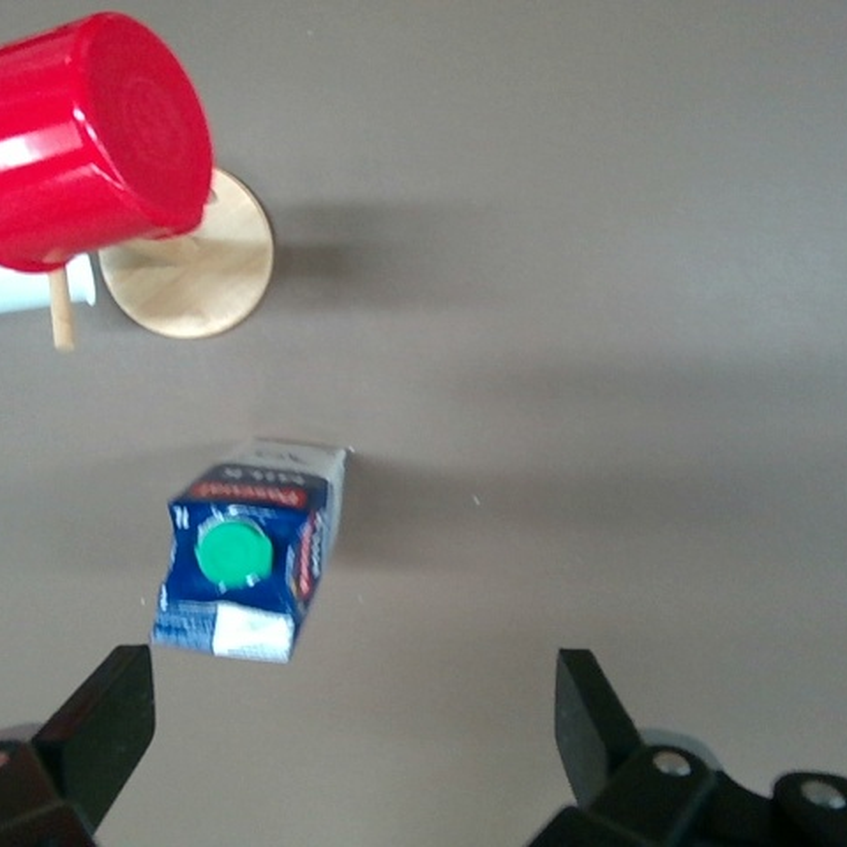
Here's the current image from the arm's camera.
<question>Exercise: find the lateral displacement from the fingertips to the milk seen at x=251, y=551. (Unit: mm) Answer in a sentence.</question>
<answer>Centering the tool tip on the milk seen at x=251, y=551 calls for a sideways translation of 60 mm left.</answer>
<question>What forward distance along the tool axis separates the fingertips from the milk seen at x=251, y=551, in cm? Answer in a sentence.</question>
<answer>Looking down the gripper's axis, the fingertips are behind the milk seen at x=251, y=551 by 16.2 cm.</answer>
